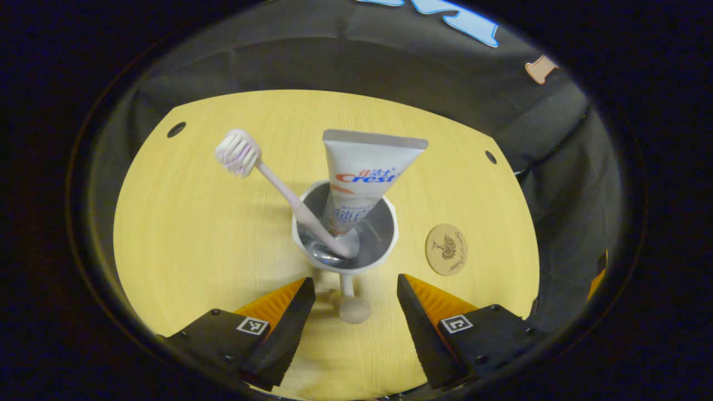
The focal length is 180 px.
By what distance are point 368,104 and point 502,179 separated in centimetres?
48.4

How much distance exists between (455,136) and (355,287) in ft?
1.670

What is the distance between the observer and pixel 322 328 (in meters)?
0.174

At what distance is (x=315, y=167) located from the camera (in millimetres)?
269

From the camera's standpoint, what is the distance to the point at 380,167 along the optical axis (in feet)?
0.263

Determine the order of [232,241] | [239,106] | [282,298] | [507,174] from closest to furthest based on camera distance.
[282,298] → [232,241] → [239,106] → [507,174]

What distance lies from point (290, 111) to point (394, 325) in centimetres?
48.3

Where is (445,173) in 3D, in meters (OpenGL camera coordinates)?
(0.194, 0.080, -0.346)

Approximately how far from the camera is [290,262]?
7.98 inches

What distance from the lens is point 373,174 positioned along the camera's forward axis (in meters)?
0.083

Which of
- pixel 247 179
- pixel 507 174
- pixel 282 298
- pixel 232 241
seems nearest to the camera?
pixel 282 298

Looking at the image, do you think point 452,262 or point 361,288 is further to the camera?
point 452,262

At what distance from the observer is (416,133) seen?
0.379 m

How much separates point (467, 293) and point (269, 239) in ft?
1.128

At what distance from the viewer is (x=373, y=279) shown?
0.724ft

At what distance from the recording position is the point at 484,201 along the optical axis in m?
0.350

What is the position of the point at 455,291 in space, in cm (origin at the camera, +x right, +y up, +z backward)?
(17.3, -16.7, -24.1)

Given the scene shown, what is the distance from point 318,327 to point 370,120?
43.9 cm

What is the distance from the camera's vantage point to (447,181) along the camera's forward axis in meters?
0.337

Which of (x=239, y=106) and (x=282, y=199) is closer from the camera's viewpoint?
(x=282, y=199)

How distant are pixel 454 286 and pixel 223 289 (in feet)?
1.163

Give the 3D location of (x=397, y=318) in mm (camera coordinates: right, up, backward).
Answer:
(59, -182, -202)

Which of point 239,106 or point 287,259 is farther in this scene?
point 239,106
